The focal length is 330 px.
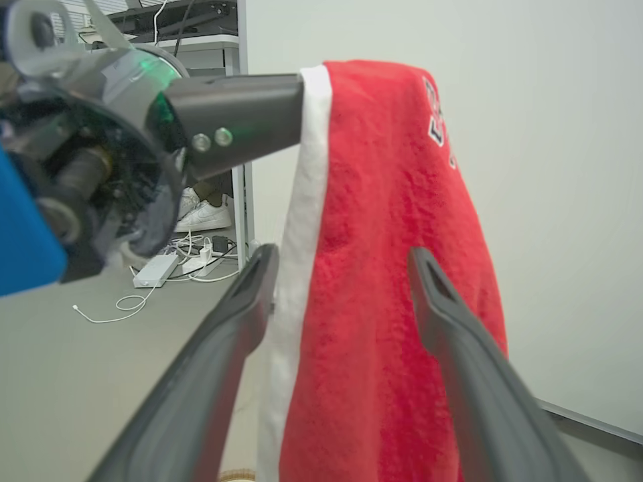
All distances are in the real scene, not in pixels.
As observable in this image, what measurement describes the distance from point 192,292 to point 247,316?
1.134m

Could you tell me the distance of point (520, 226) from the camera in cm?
54.8

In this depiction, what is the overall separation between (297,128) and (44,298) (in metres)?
1.348

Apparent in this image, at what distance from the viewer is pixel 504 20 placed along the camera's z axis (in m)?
0.469

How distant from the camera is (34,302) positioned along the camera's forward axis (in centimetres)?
107.0

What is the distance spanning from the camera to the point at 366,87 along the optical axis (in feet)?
0.322

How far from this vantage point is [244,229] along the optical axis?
1121mm

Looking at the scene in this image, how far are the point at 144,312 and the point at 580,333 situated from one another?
1.107 meters

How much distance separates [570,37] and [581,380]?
593 millimetres

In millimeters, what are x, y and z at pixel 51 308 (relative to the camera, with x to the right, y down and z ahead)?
(-831, 209, 1036)

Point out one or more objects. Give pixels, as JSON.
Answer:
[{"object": "garment", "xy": [382, 280]}]

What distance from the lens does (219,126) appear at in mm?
86

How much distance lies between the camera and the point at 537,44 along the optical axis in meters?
0.457

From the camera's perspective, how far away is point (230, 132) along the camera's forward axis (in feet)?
0.286

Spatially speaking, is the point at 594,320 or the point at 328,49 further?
the point at 328,49

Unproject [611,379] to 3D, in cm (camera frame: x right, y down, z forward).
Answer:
(52.6, 25.3, 54.0)

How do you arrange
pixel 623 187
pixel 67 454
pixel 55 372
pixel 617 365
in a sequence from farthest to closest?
pixel 55 372 > pixel 67 454 > pixel 617 365 > pixel 623 187

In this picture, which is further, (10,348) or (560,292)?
(10,348)
